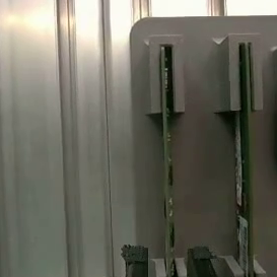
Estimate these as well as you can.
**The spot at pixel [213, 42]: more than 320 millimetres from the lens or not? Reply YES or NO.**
NO

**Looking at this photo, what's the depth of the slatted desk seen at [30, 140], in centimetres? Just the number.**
21.0

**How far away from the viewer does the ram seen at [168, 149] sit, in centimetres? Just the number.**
18.8

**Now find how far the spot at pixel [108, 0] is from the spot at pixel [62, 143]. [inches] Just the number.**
3.1

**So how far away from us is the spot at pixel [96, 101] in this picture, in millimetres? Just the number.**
210

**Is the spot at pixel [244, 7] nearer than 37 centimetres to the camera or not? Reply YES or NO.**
YES

